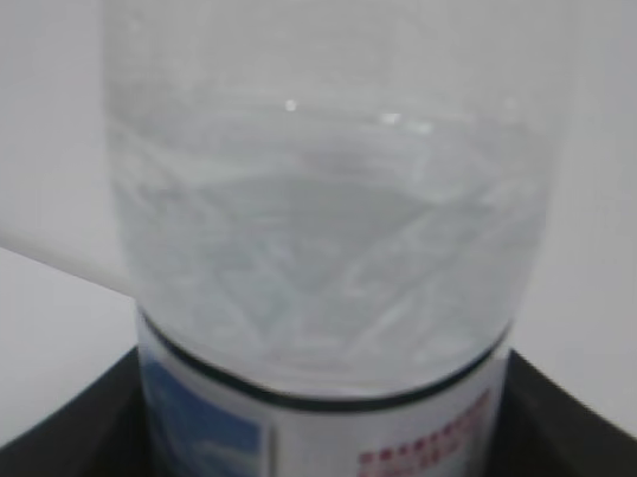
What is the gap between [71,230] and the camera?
1.819 ft

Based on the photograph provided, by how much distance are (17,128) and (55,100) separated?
0.198 ft

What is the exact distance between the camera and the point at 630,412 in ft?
1.296

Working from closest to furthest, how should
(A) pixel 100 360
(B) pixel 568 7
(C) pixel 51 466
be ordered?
(C) pixel 51 466
(B) pixel 568 7
(A) pixel 100 360

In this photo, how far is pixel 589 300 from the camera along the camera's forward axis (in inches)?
14.99

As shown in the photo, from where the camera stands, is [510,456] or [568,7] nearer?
[510,456]

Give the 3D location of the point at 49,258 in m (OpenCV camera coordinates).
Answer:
(-0.266, 0.020, 0.580)

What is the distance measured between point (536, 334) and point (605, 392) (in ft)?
0.191

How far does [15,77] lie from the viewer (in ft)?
1.684

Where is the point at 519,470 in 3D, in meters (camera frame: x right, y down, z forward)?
(0.029, 0.033, 0.085)

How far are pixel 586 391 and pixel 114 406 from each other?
0.393 m

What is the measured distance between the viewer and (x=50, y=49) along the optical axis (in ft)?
1.594

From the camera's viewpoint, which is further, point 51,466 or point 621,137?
point 621,137

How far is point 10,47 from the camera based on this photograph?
1.653 ft

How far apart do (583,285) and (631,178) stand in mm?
76

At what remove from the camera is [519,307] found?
40.0cm

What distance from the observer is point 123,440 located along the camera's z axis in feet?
0.270

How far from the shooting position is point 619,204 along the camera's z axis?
0.354 meters

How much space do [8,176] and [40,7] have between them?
0.172 metres

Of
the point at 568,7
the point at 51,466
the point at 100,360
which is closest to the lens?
the point at 51,466

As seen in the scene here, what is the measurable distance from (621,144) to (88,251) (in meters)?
0.454

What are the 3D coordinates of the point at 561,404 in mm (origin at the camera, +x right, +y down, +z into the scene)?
(34, 23, 83)
